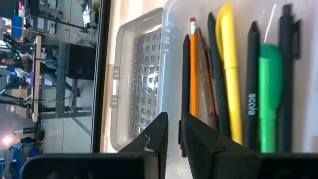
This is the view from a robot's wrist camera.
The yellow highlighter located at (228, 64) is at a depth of 6 inches.
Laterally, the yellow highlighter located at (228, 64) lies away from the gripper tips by 2 inches right.
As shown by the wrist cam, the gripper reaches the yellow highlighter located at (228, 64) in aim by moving up.
